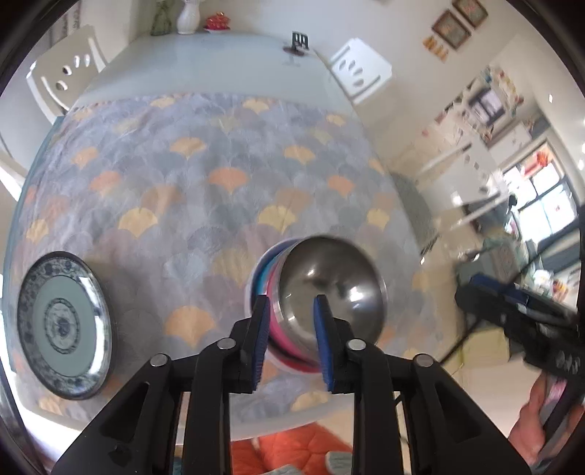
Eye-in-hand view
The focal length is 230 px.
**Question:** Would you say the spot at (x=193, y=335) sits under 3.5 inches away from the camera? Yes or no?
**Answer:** No.

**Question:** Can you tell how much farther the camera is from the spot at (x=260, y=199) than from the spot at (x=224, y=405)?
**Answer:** 10.4 inches.

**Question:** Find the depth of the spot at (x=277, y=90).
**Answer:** 18.2 inches.

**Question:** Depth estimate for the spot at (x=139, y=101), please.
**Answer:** 12.2 inches.

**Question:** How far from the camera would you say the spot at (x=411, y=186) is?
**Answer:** 41.2 inches.

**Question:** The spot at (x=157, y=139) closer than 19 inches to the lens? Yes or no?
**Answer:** Yes.

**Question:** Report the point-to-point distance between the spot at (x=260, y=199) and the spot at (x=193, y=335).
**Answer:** 8.0 inches.

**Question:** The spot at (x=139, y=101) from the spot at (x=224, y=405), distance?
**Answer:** 20.2 inches.

